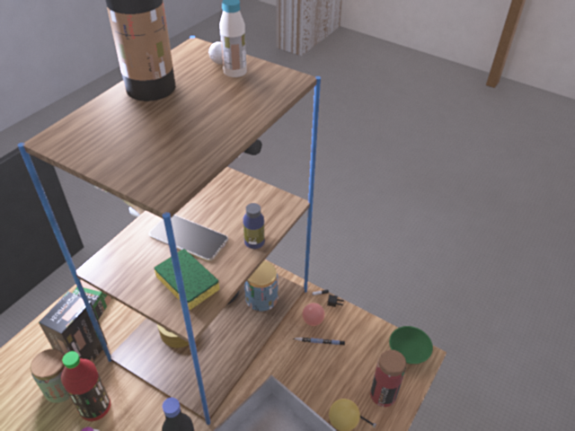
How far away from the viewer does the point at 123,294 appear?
1036 millimetres

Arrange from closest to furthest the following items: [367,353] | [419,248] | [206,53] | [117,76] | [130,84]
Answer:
[130,84]
[206,53]
[367,353]
[419,248]
[117,76]

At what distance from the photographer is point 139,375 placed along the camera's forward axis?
1.259m

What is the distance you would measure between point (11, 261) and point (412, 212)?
1943 millimetres

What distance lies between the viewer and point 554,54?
141.71 inches

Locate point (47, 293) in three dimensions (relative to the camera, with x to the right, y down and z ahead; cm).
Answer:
(-109.7, 35.5, 248.1)

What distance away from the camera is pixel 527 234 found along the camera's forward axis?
2.783 meters

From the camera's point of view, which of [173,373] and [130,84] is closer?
[130,84]

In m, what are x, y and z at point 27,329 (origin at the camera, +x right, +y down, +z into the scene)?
(-0.650, 0.284, 1.359)

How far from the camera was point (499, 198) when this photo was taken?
2.973 m

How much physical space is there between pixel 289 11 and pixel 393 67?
0.854m

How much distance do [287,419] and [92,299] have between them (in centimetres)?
56.0

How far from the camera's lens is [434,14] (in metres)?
3.916

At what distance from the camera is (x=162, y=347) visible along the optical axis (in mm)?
1313

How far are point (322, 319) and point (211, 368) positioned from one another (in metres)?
0.296

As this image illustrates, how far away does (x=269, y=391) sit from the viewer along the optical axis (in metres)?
1.227

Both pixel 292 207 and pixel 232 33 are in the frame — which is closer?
pixel 232 33

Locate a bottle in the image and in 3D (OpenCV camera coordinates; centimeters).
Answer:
(233, 39), at (-9.5, -30.7, 94.9)
